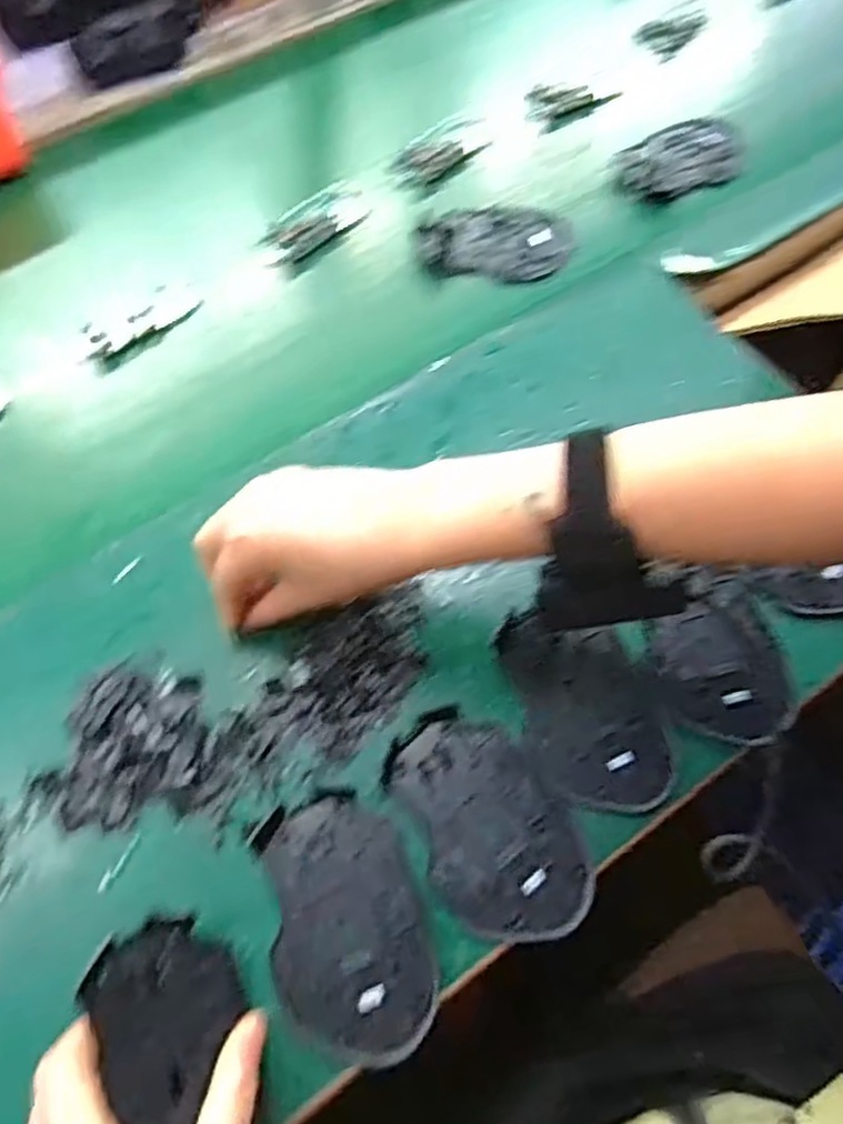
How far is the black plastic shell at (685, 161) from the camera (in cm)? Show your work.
Edges: (613, 181), (740, 142)
True span ≈ 10.8 cm
Apparent span = √((740 − 613)² + (181 − 142)²) = 133 px
Focal length ≈ 750 px
Distance from the camera = focal length × true span / apparent span = 750 × 10.8 / 133 = 60.9 cm
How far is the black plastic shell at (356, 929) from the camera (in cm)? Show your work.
Edges: (315, 796), (393, 1066)
True span ≈ 13.3 cm
Apparent span = √((393 − 315)² + (1066 − 796)²) = 281 px
Distance from the camera = focal length × true span / apparent span = 750 × 13.3 / 281 = 35.5 cm
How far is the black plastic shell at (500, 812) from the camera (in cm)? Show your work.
Edges: (433, 711), (548, 941)
True span ≈ 12.9 cm
Apparent span = √((548 − 433)² + (941 − 711)²) = 257 px
Distance from the camera = focal length × true span / apparent span = 750 × 12.9 / 257 = 37.6 cm
